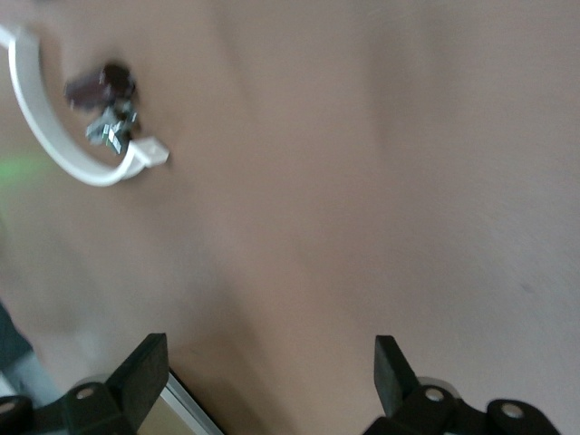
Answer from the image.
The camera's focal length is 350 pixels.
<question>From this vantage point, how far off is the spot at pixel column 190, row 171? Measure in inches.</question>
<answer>12.6 inches</answer>
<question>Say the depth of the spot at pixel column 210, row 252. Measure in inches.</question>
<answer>14.0 inches</answer>
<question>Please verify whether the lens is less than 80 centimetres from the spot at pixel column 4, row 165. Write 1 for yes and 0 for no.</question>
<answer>1</answer>
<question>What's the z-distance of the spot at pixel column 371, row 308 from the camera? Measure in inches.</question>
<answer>11.8 inches</answer>
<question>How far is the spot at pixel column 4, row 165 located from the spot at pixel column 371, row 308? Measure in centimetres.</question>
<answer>49.5 centimetres</answer>
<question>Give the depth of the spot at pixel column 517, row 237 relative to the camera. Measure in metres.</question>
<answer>0.225 metres</answer>
